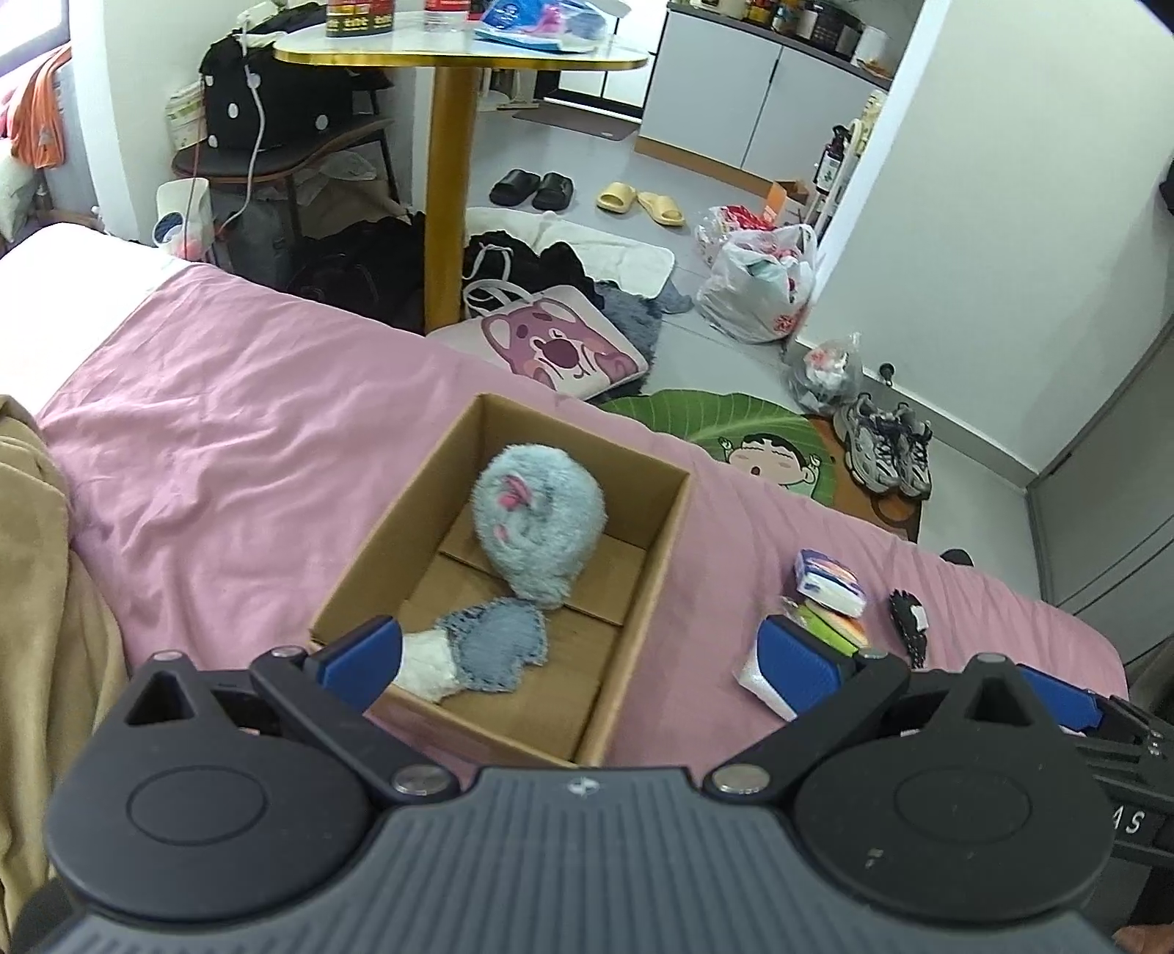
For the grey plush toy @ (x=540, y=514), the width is 8 cm.
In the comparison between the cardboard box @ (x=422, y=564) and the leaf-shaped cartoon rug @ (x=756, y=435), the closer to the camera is the cardboard box.
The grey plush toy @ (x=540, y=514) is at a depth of 34 cm.
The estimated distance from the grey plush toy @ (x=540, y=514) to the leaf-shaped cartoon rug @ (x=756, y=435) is 94 cm.
